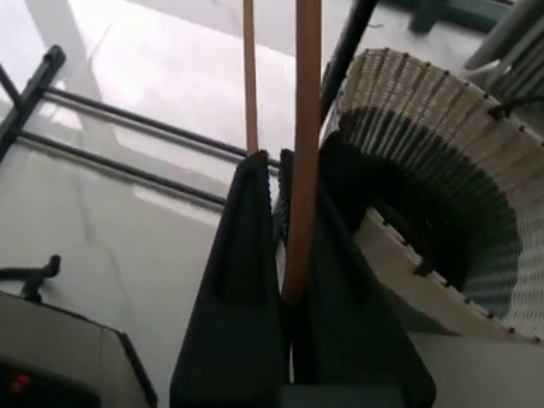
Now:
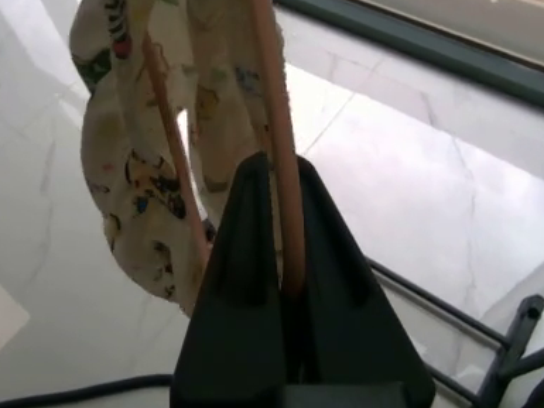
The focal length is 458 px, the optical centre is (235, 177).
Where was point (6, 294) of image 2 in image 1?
out of view
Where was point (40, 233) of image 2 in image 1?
out of view
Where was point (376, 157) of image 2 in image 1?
[167, 37]
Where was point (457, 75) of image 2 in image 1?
out of view
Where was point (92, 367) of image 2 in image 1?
out of view
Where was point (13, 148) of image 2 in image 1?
out of view
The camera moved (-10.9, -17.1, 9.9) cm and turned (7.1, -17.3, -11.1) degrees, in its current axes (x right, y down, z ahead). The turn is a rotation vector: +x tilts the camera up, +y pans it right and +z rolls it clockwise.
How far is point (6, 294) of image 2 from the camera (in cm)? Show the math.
Same point in image 1: out of view, so can't triangulate
Depth ≈ 110.7 cm
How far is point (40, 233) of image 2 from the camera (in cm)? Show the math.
Same point in image 1: out of view, so can't triangulate
Depth ≈ 119.2 cm
